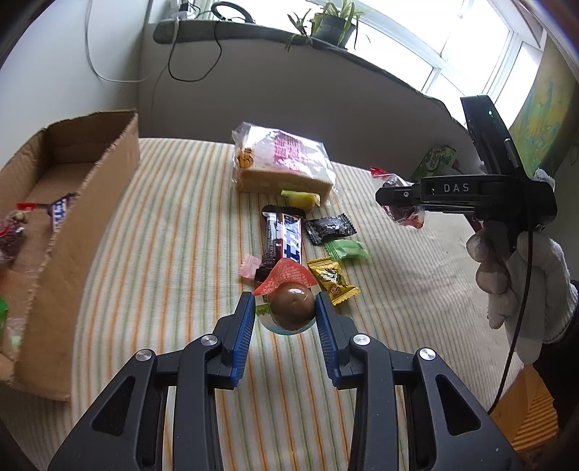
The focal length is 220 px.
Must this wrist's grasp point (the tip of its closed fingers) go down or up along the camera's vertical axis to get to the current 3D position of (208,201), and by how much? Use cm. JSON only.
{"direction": "up", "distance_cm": 7.1}

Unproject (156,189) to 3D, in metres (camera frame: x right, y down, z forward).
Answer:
(-0.127, -0.050, 0.189)

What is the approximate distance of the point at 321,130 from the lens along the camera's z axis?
0.644m

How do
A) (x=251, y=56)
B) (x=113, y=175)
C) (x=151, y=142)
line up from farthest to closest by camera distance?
(x=251, y=56) > (x=151, y=142) > (x=113, y=175)

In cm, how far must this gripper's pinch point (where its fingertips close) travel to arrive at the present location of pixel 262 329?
3.1

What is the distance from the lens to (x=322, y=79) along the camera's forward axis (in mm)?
508

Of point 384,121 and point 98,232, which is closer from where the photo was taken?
point 98,232

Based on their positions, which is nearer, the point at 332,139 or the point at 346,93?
the point at 346,93

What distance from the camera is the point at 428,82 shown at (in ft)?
3.497

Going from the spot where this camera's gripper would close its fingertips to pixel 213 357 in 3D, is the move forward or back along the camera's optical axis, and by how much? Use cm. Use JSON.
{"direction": "back", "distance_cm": 5.9}

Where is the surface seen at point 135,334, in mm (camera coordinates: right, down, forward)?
(-96, 60, 110)

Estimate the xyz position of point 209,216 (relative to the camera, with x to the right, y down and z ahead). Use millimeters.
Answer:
(-67, -21, 188)

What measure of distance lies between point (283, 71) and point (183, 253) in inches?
22.60

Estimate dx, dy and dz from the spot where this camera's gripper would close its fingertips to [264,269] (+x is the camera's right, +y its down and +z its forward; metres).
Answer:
(-0.014, -0.014, 0.029)

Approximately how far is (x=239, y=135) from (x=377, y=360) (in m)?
0.241

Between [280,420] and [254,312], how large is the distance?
0.074 metres

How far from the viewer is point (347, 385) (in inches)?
2.56

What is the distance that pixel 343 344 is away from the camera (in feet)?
0.245

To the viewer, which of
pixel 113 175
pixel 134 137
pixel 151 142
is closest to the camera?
pixel 113 175

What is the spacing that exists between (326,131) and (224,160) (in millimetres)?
520

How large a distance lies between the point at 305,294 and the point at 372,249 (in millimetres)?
141

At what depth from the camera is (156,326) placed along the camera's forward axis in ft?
0.390

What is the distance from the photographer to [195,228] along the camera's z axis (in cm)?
17.6

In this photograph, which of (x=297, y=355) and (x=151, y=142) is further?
(x=151, y=142)

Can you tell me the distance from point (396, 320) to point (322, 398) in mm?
99

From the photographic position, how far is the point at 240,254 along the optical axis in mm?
174

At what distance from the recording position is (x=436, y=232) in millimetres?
295
